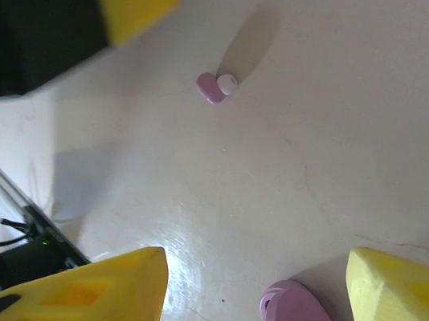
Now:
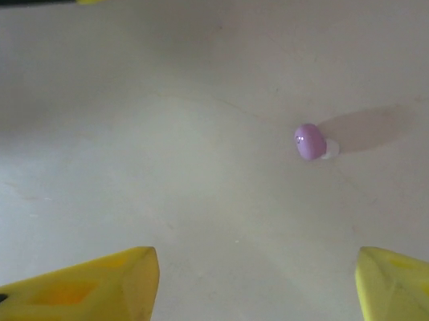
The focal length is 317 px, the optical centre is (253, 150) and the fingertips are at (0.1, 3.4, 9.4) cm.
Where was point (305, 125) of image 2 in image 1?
[200, 77]
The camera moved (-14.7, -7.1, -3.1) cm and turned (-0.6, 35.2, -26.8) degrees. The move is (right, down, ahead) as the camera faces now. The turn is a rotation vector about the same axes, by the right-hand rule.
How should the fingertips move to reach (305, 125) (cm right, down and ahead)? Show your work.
Match in image 1: (200, 77)
Lens distortion: small
Corrected for the turn = (200, 77) rotated by (0.6, -35.2, 26.8) degrees = (12, -27)
Disparity in x = 12 - 305 = -293 px
Pixels from centre = 12 - 253 = -241 px
Depth = (focal length * move right - pixels from centre * move ahead) / disparity = (317 * (-14.7) - (-241) * (-3.1)) / (-293) = (-4659.9 - 747.1) / (-293) = -5407 / (-293) = 18.5 cm
Right of the camera = (x - centre x) * depth / focal length = (305 - 253) * 18.5 / 317 = 3.0 cm
Down from the camera = (y - centre y) * depth / focal length = (125 - 150) * 18.5 / 317 = -1.5 cm
From the fingertips = (right, down, depth) - fingertips = (3.0, -1.5, 18.5) - (0.1, 3.4, 9.4) = (2.9, -4.9, 9.1) cm
Would closing now pinch that exact spot? no
